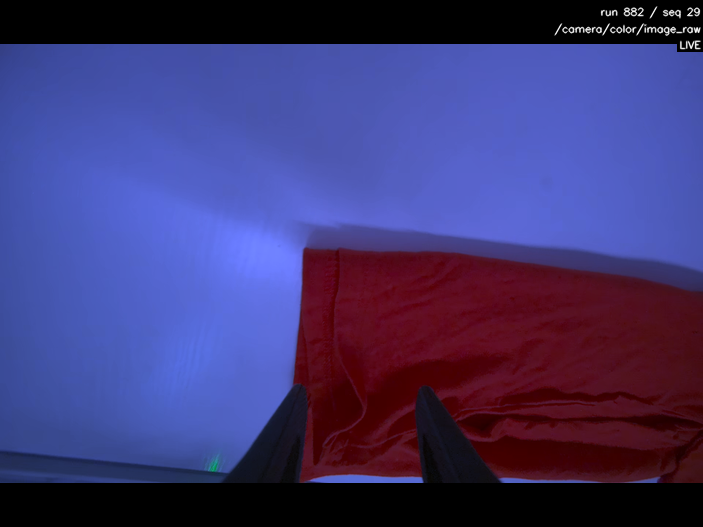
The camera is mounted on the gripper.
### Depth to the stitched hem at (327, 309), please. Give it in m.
0.145 m.

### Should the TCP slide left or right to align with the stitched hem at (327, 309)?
Left.

